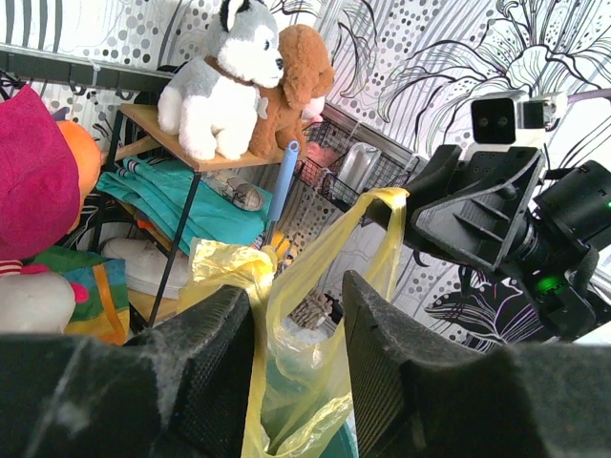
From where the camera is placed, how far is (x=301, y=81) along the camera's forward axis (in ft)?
1.99

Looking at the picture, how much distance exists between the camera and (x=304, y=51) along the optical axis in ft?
1.96

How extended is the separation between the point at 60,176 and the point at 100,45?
225 millimetres

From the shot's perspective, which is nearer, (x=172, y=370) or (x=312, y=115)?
(x=172, y=370)

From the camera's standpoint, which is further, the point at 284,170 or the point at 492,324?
the point at 492,324

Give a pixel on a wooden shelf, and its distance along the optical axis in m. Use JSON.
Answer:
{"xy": [172, 139], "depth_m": 0.567}

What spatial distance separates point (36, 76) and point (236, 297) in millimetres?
560

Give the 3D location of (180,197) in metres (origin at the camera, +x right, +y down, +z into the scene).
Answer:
(-0.211, -0.063, 0.631)

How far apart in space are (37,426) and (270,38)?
0.57m

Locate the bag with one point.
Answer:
[286,372]

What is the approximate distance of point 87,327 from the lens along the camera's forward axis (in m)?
0.63

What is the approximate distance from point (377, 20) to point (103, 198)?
2.290ft

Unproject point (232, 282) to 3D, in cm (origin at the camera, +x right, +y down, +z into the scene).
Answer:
(-2.4, 1.6, 12.6)

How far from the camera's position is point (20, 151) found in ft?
1.42

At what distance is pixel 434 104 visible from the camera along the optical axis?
0.79m

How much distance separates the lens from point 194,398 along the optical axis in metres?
0.06

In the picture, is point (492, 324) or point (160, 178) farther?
point (492, 324)

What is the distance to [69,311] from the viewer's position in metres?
0.59

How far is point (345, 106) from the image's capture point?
0.91m
